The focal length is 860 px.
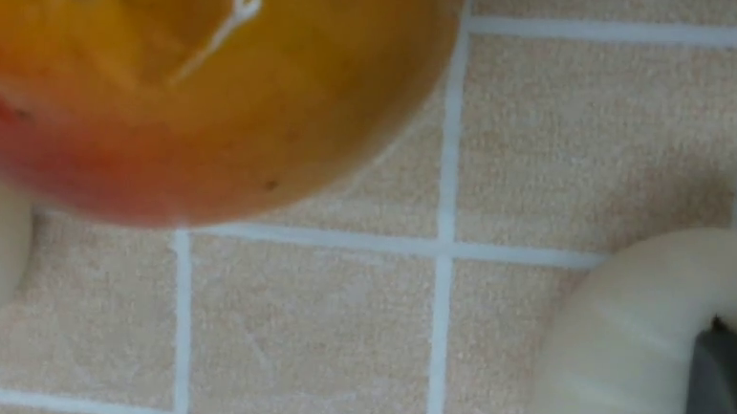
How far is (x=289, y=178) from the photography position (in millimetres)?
106

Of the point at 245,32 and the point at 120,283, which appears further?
the point at 120,283

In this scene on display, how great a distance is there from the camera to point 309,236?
6.44 inches

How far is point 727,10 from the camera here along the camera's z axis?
142 mm

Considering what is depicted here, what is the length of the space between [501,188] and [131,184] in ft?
0.249

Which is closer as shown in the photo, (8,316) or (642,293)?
(642,293)

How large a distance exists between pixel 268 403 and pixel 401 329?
0.031 metres

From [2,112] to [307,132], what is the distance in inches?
1.26

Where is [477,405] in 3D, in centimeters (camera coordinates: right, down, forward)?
(2.0, 3.7, 16.3)

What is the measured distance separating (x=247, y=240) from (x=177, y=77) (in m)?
0.081

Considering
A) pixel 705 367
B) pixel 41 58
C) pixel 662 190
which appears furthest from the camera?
pixel 662 190

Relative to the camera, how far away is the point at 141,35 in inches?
3.28

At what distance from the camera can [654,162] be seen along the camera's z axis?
0.489 feet

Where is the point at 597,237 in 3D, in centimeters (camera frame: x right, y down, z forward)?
(4.1, 0.5, 15.3)

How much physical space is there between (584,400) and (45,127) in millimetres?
86

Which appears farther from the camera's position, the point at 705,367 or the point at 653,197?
the point at 653,197

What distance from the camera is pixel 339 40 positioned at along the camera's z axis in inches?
3.75

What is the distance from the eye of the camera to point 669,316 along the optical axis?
0.416ft

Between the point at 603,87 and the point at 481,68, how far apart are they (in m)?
0.021

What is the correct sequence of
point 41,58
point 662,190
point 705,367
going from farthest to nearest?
point 662,190
point 705,367
point 41,58

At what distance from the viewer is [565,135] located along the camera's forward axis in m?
0.151

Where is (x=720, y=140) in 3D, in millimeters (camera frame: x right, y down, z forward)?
(60, -11, 146)

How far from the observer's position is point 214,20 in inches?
3.36
